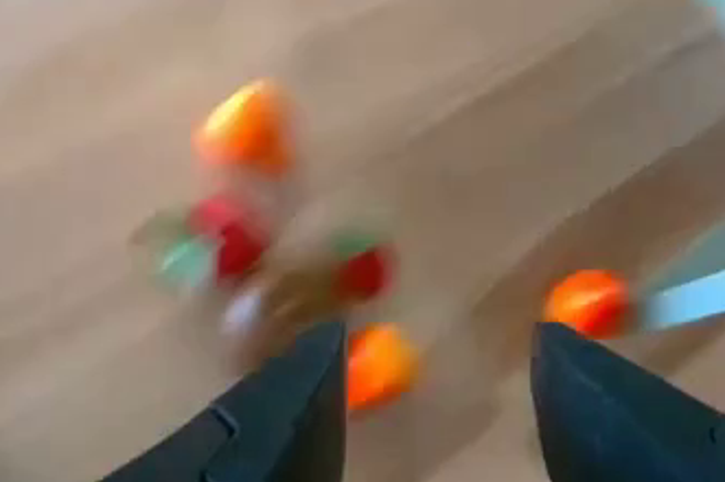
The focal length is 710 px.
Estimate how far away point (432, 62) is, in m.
0.344
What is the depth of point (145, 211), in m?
0.288
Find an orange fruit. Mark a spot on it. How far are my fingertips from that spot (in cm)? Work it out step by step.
Where the fingertips would meet: at (435, 355), depth ≈ 11.0 cm
Orange fruit: at (588, 303), depth ≈ 29.8 cm
Ahead = object depth - fingertip depth = 29.8 - 11.0 = 18.8 cm
Right of the fingertips ≈ 8.1 cm
Down from the fingertips ≈ 1.1 cm
Straight-line distance = √(ahead² + right² + down²) = √(18.8² + 8.1² + 1.1²) = 20.5 cm
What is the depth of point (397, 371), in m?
0.271
